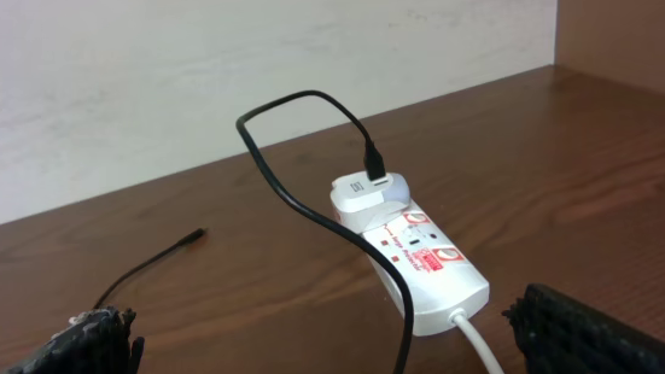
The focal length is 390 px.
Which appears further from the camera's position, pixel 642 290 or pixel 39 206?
pixel 39 206

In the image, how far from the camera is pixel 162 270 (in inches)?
15.52

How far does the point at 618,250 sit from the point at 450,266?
0.14 meters

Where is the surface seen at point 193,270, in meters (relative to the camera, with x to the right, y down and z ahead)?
(-0.140, 0.085, 0.386)

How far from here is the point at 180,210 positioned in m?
0.49

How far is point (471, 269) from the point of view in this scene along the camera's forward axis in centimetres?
29.3

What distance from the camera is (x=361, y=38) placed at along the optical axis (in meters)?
0.58

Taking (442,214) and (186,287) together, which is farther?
(442,214)

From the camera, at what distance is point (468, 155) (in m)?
0.48

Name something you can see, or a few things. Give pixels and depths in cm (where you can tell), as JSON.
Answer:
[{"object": "cable", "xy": [284, 193]}, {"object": "strip", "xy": [419, 253], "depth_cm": 31.2}]

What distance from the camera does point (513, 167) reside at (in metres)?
0.44

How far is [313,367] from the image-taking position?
0.27 m

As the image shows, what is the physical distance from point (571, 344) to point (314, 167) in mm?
459

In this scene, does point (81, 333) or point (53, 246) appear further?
point (53, 246)

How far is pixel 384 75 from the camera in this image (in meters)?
0.62

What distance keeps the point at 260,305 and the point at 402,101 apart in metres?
0.43

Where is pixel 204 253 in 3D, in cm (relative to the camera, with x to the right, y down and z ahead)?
(-13.6, 7.1, 40.6)

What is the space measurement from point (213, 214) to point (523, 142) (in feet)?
1.26
